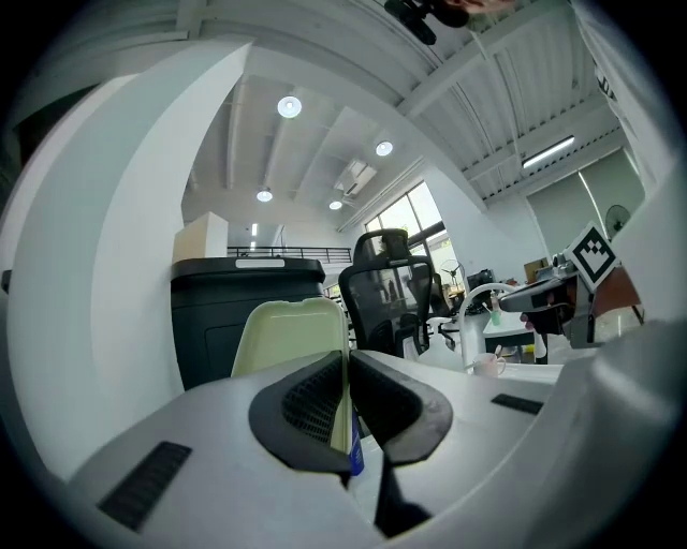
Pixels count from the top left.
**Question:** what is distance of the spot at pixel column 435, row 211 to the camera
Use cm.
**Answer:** approximately 498.3 cm

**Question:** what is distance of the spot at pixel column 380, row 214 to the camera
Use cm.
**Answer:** approximately 687.8 cm

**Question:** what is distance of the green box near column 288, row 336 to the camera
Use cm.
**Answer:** approximately 13.6 cm

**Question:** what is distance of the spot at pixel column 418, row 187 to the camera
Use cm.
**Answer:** approximately 538.3 cm

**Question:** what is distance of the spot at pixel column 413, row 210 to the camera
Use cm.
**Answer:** approximately 558.4 cm

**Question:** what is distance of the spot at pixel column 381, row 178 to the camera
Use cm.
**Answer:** approximately 579.0 cm

